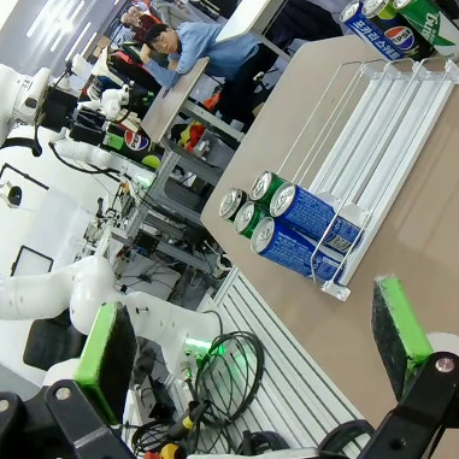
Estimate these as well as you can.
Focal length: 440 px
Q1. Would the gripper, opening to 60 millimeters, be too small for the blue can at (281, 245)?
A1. no

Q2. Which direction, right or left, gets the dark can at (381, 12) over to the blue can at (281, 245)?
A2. left

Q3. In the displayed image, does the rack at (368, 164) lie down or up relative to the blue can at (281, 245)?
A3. up

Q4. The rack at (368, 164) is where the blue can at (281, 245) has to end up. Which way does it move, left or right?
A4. right

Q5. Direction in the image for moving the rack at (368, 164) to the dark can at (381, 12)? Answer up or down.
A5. up

